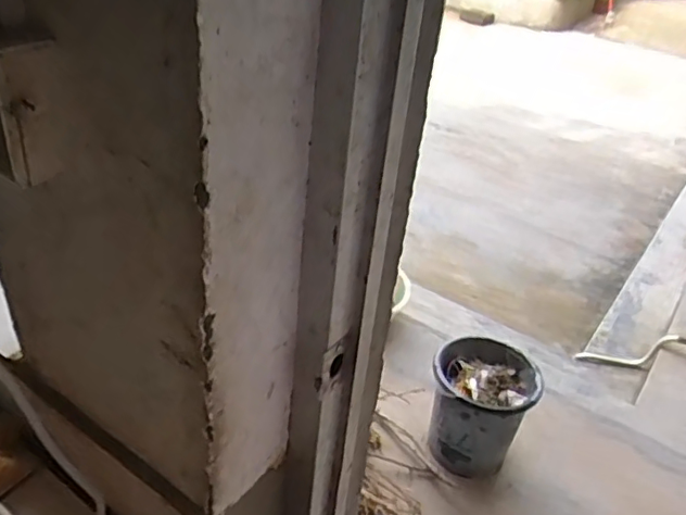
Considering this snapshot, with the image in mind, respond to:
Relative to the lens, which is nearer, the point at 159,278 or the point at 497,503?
the point at 159,278

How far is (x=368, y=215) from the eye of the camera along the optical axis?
1.489 feet

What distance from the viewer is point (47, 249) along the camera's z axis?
493 mm

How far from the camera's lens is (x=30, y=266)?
523 millimetres

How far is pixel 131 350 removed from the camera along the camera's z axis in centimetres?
48.1

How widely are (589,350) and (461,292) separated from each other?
56.3 cm

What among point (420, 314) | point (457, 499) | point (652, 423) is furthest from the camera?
point (420, 314)

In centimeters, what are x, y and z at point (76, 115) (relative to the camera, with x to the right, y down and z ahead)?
(-16.4, -8.7, 38.8)

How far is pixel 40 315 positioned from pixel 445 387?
107.1 centimetres

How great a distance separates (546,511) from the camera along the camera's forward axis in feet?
4.970

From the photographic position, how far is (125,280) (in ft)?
1.446

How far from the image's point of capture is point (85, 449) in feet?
1.967

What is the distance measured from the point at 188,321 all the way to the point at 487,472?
1343 mm

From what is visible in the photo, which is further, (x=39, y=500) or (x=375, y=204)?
(x=39, y=500)

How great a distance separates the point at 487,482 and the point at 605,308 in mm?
1363

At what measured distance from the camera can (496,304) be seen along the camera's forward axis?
259.5cm

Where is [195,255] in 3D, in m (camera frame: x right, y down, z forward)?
(-0.088, -0.001, 0.378)

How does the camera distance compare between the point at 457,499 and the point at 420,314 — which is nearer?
the point at 457,499

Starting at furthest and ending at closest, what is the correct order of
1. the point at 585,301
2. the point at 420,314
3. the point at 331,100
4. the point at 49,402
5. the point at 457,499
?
the point at 585,301 → the point at 420,314 → the point at 457,499 → the point at 49,402 → the point at 331,100

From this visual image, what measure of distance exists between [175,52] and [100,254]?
189mm

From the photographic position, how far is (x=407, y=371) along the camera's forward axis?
73.41 inches

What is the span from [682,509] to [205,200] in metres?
1.634

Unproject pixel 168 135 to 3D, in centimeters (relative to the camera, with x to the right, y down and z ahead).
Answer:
(-9.5, -6.7, 34.5)
